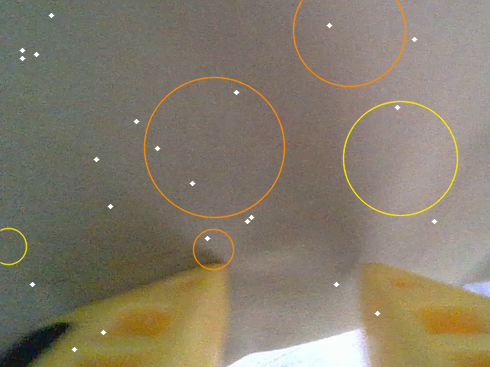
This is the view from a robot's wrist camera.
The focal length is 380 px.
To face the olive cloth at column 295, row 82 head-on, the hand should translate 0 millimetres to the right and 48 millimetres up.
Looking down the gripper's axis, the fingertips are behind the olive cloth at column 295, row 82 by 9 millimetres.
